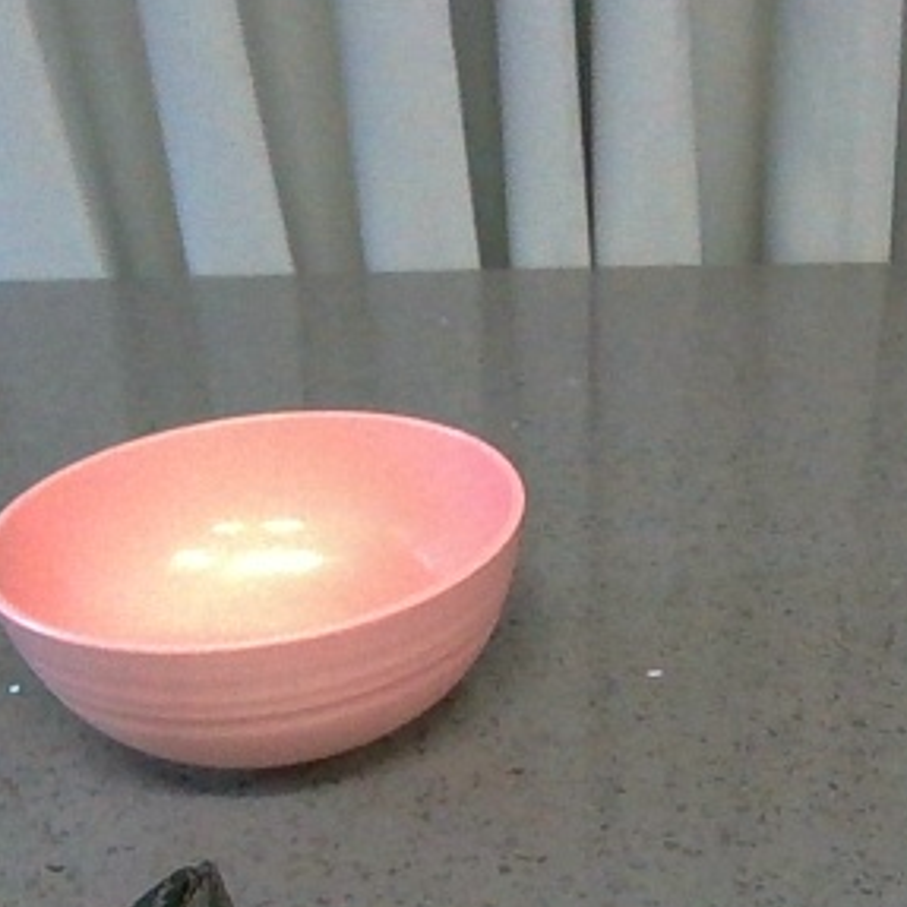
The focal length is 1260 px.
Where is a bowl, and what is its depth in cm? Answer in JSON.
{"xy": [257, 583], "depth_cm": 38.6}
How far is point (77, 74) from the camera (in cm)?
67.2
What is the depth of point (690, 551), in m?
0.420
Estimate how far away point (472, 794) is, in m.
0.311
